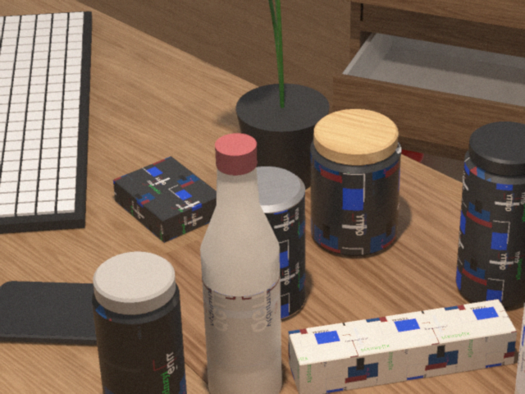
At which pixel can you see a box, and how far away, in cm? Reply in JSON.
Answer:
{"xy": [166, 199], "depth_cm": 129.0}

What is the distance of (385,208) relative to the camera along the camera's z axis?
1225 millimetres

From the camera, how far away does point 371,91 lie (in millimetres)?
2156

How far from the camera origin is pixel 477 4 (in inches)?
79.22

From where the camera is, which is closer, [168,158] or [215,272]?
[215,272]

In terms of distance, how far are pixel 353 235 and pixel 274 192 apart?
13.5 centimetres

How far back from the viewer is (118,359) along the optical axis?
1010 mm

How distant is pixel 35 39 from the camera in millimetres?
1581

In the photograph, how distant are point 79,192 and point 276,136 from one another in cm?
20.1

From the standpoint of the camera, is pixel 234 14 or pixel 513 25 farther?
pixel 234 14

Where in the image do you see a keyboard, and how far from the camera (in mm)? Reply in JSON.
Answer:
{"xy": [44, 121], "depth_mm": 1437}

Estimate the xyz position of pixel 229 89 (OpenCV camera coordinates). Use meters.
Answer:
(-0.037, -0.120, 1.511)

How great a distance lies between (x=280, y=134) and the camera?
128.3 cm

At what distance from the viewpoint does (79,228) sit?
4.263ft

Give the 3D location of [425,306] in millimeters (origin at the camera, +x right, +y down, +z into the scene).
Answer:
(142, 96, 1190)

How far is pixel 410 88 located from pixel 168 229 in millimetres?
937

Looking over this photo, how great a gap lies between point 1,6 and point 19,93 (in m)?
0.254

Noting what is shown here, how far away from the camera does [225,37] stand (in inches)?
117.14
